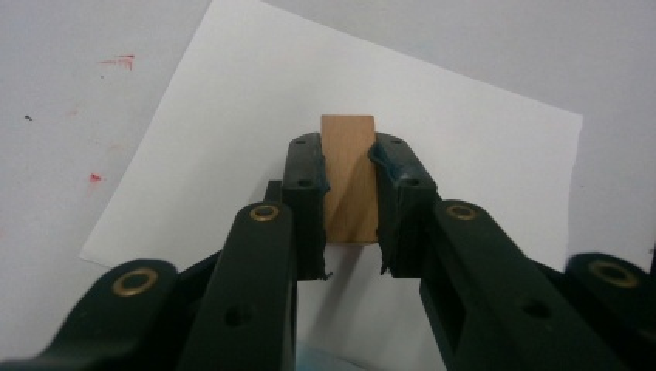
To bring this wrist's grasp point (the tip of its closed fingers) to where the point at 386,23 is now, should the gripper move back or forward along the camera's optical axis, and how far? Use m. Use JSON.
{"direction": "forward", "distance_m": 0.020}

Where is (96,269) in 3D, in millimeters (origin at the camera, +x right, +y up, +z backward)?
(-73, -27, -105)

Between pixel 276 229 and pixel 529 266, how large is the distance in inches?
1.96

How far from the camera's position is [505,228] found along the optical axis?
0.373ft

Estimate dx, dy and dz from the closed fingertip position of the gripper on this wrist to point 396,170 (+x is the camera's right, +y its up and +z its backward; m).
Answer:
(0.013, -0.001, 0.022)

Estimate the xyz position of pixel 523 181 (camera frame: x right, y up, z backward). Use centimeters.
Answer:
(6.9, 0.2, -11.8)

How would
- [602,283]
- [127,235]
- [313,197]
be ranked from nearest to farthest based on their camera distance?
1. [602,283]
2. [313,197]
3. [127,235]

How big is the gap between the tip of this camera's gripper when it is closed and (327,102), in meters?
0.029

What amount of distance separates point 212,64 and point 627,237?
158 millimetres

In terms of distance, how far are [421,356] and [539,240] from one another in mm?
56

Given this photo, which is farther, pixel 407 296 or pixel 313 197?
pixel 407 296

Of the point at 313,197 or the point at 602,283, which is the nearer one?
the point at 602,283

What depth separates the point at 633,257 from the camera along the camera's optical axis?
0.374 feet

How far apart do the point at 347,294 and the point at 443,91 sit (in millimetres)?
80

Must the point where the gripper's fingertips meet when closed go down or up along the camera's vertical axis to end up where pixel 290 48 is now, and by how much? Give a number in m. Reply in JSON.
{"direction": "up", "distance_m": 0.046}

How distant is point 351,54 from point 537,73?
0.233 ft

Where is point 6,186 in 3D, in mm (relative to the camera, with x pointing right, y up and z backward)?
(-105, 0, -109)

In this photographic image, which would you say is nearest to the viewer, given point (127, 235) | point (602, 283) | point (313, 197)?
point (602, 283)

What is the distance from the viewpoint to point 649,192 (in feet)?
0.390

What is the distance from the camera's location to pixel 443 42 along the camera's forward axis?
0.128 metres

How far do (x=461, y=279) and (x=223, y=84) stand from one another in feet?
0.330

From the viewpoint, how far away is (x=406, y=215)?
0.272 ft

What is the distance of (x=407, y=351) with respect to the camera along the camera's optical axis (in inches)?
4.11

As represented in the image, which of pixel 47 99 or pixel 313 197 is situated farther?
pixel 47 99

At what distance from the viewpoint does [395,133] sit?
0.119 m

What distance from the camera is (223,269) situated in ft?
0.200

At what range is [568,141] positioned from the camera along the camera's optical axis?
12.2 cm
